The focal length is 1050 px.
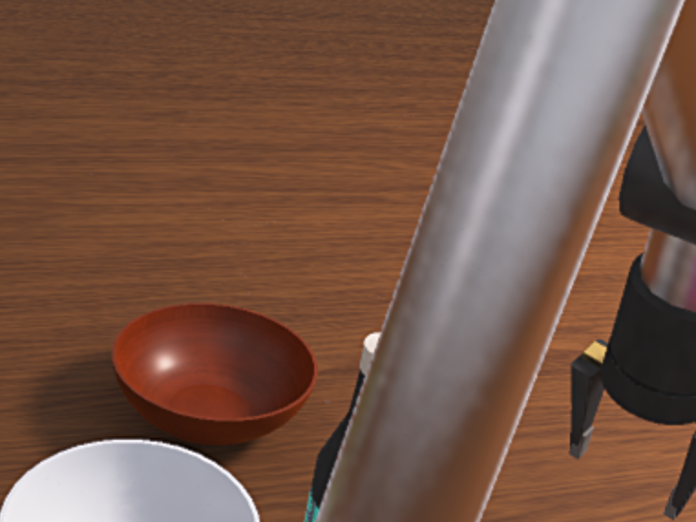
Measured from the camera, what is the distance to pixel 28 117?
1440 millimetres

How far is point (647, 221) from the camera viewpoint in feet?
1.954

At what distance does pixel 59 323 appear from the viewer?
3.293 ft

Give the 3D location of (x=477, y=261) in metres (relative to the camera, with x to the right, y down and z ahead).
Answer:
(0.045, 0.000, 0.365)

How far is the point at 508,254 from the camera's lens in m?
0.362

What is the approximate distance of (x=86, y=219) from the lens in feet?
3.942

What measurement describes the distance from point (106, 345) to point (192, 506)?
0.851ft

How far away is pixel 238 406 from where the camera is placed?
0.932m

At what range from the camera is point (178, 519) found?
0.775 metres

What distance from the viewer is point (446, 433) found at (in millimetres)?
381

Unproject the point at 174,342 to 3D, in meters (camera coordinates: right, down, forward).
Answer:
(-0.160, 0.075, 0.960)

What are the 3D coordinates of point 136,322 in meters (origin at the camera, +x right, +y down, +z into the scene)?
(-0.189, 0.055, 0.925)

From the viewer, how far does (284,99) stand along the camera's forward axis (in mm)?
1677
